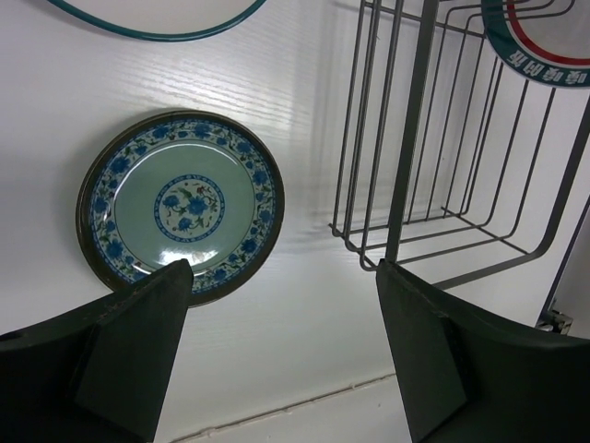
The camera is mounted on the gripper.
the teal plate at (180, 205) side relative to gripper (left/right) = left
